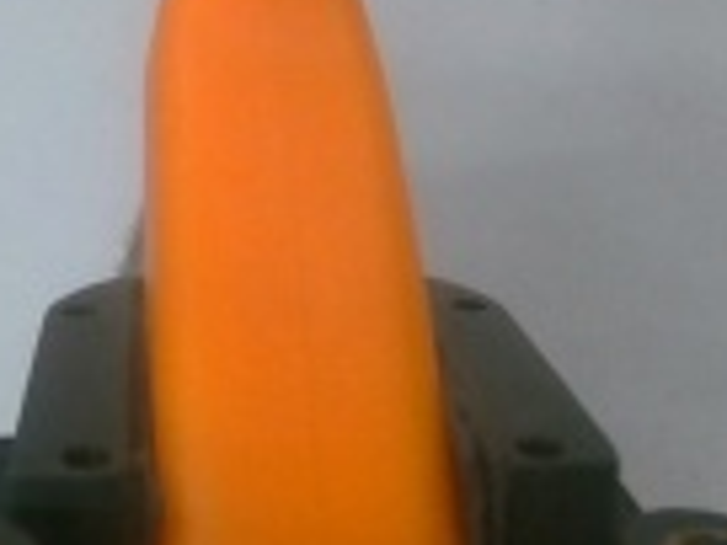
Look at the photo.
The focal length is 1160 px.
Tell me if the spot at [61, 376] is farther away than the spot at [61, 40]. nope
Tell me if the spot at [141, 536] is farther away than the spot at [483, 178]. nope
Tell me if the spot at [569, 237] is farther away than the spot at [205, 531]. yep
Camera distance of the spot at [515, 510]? 78 mm
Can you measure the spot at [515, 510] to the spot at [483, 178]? 93 mm
